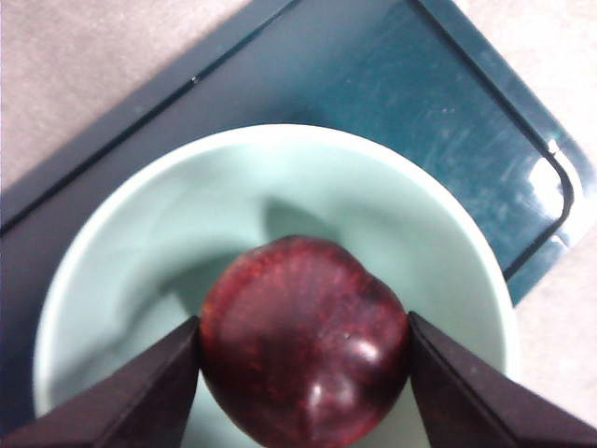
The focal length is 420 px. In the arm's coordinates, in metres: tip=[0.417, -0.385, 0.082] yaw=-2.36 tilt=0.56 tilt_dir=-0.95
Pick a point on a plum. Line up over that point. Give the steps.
Plum: at (305, 340)
Spot straight below the gripper: (309, 326)
Offset right in the image ≈ -0.003 m
Offset up in the image ≈ -0.003 m
Image right, in the arm's axes = (cos(yaw), sin(yaw)) = (cos(-2.36), sin(-2.36)) = (-0.710, -0.704)
Image up, in the arm's axes = (-sin(yaw), cos(yaw)) = (0.704, -0.710)
Move = offset right × image right + offset up × image up = -0.003 × (-0.710, -0.704) + (-0.003) × (0.704, -0.710) = (0.000, 0.004) m
Target = tip + move = (0.417, -0.385) + (0.000, 0.004) = (0.417, -0.381) m
Length of the move = √(0.000² + 0.004²) = 0.004 m
Lined up to begin with (within 0.02 m)? 0.004 < 0.02, so yes
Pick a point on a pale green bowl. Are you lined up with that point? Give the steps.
Pale green bowl: at (141, 243)
Spot straight below the gripper: (309, 326)
Offset right in the image ≈ -0.049 m
Offset up in the image ≈ 0.025 m
Image right, in the arm's axes = (cos(yaw), sin(yaw)) = (cos(-2.36), sin(-2.36)) = (-0.710, -0.704)
Image up, in the arm's axes = (-sin(yaw), cos(yaw)) = (0.704, -0.710)
Move = offset right × image right + offset up × image up = -0.049 × (-0.710, -0.704) + 0.025 × (0.704, -0.710) = (0.052, 0.017) m
Target = tip + move = (0.417, -0.385) + (0.052, 0.017) = (0.469, -0.368) m
Length of the move = √(0.052² + 0.017²) = 0.055 m
Lined up (within 0.02 m)? 0.055 ≥ 0.02, so no
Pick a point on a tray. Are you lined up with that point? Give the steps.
Tray: at (393, 84)
Spot straight below the gripper: (309, 326)
Offset right in the image ≈ 0.040 m
Offset up in the image ≈ 0.097 m
Image right, in the arm's axes = (cos(yaw), sin(yaw)) = (cos(-2.36), sin(-2.36)) = (-0.710, -0.704)
Image up, in the arm's axes = (-sin(yaw), cos(yaw)) = (0.704, -0.710)
Move = offset right × image right + offset up × image up = 0.040 × (-0.710, -0.704) + 0.097 × (0.704, -0.710) = (0.040, -0.097) m
Target = tip + move = (0.417, -0.385) + (0.040, -0.097) = (0.457, -0.482) m
Length of the move = √(0.040² + (-0.097)²) = 0.105 m
Lined up (within 0.02 m)? 0.105 ≥ 0.02, so no
